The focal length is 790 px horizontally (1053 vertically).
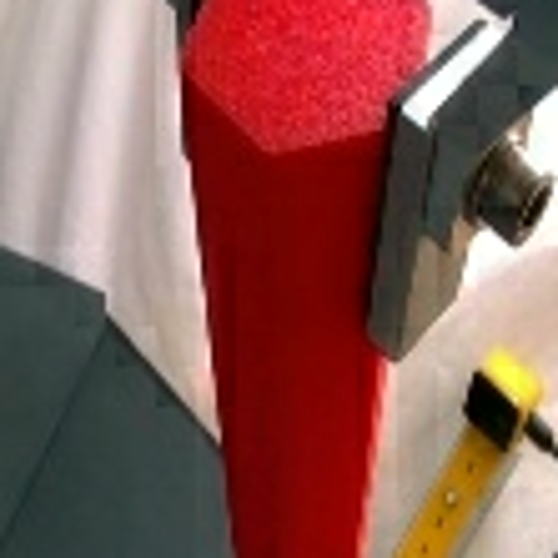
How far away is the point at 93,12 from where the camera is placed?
2.911 feet

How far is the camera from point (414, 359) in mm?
678

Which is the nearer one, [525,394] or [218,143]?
[218,143]

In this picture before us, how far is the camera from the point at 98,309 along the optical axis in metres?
0.690

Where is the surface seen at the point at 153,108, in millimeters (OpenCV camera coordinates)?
(-131, -132, 834)

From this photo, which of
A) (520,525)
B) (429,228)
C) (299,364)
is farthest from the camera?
(520,525)

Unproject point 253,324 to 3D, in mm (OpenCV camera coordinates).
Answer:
(-5, 6, 142)

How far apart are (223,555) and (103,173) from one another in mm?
386

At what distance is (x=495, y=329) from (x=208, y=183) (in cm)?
54.9

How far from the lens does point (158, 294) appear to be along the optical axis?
79.1 cm

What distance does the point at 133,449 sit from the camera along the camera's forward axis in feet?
2.020

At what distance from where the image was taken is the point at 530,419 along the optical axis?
56.7cm

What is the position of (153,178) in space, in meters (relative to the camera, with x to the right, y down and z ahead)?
(-0.130, -0.076, 0.821)

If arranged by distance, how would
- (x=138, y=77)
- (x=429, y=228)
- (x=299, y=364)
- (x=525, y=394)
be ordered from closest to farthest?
(x=429, y=228), (x=299, y=364), (x=525, y=394), (x=138, y=77)

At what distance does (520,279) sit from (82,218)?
45.2cm

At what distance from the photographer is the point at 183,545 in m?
0.573

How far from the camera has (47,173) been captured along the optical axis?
877mm

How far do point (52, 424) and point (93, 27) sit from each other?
0.394 metres

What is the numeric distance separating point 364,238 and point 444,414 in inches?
21.49

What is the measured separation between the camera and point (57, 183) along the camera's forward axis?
868 mm

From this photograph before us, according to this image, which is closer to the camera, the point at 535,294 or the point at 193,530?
the point at 193,530

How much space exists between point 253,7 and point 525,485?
55.0 cm

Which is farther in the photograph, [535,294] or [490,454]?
[535,294]
